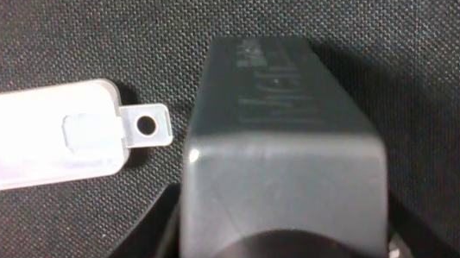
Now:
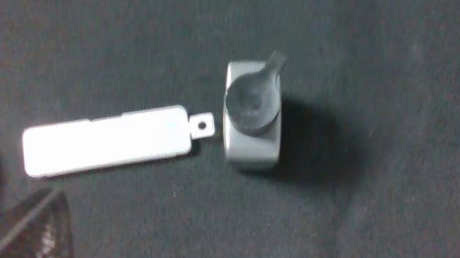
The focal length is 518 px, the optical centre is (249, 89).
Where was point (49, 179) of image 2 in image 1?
out of view
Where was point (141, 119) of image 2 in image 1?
[17, 111]
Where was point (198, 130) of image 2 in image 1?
[139, 134]
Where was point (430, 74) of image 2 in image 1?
out of view
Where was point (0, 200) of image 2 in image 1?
out of view
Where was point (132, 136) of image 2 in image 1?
[4, 146]
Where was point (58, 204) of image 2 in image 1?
on the gripper
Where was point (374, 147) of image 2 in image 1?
out of view
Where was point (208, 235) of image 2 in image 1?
out of view
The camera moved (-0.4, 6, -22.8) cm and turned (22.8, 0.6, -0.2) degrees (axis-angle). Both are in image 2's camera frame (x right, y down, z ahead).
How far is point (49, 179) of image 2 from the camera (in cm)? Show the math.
In image 1: out of view, so can't triangulate
Depth ≈ 40.6 cm
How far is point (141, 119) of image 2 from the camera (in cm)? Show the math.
In image 1: (17, 111)
Lens distortion: small
Without the rotation = (17, 111) rotated by (-22.8, -0.6, 0.2) degrees = (-15, 333)
Disparity in y = 333 − 119 = 214 px
Pixels from centre = 333 − 89 = 244 px
Depth = (focal length × move down − pixels from centre × move ahead) ÷ disparity = (518 × 6 − 244 × (-22.8)) ÷ 214 = (3108 − (-5563.2)) ÷ 214 = 8671.2 ÷ 214 = 40.5 cm
